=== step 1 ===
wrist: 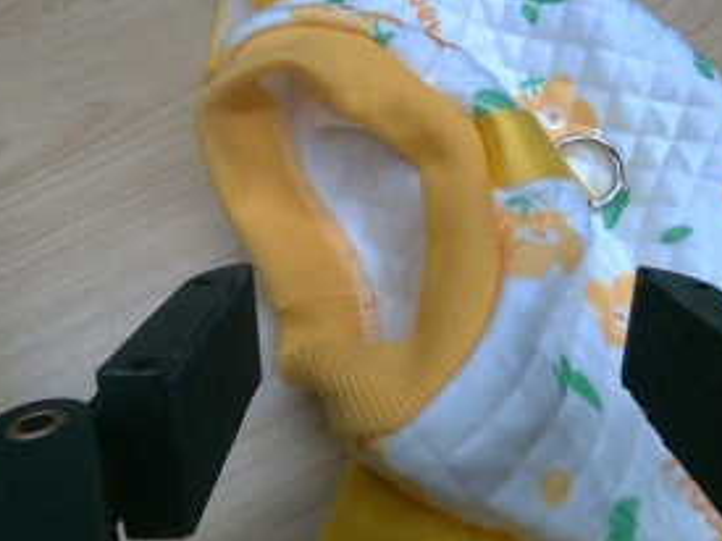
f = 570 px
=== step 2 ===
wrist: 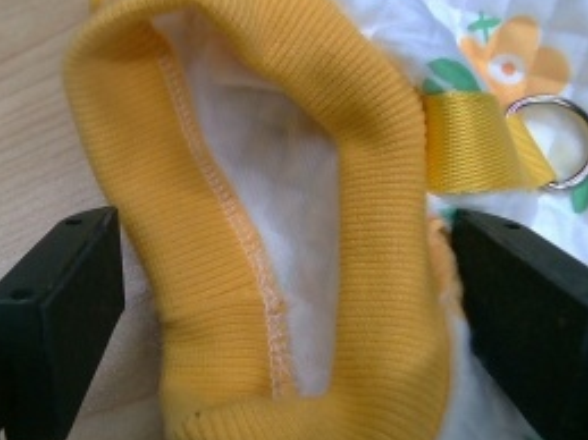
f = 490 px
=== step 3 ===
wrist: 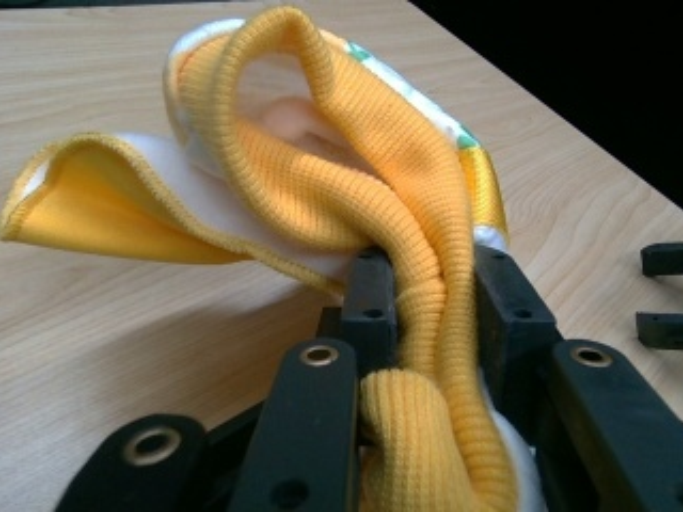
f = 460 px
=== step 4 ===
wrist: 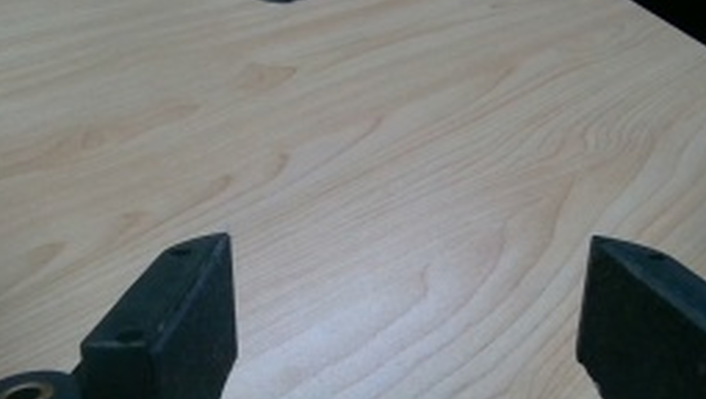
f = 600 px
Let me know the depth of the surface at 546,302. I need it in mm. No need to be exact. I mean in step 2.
About 75 millimeters
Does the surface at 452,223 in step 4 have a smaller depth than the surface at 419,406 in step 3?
No
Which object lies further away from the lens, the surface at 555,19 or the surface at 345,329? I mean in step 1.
The surface at 555,19
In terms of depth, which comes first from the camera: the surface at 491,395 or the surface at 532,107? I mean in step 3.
The surface at 491,395
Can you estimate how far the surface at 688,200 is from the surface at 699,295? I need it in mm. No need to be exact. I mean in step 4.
About 292 millimeters
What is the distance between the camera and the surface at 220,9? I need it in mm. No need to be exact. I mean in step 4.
About 403 millimeters
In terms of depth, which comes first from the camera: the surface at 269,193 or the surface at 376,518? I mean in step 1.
The surface at 376,518
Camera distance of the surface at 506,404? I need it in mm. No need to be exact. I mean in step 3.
About 78 millimeters
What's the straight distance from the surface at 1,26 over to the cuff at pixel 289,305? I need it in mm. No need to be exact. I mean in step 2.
About 120 millimeters
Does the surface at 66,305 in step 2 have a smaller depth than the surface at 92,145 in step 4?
Yes
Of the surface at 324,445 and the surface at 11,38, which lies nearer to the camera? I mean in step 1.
The surface at 324,445
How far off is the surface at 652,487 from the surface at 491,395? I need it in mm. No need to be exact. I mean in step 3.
About 36 millimeters
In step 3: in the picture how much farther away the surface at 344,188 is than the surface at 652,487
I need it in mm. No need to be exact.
About 54 millimeters
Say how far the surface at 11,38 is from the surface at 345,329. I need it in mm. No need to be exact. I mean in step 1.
About 170 millimeters
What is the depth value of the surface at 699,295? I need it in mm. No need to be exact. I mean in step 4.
About 79 millimeters
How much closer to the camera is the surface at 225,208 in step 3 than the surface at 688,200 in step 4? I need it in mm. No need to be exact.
226 millimeters
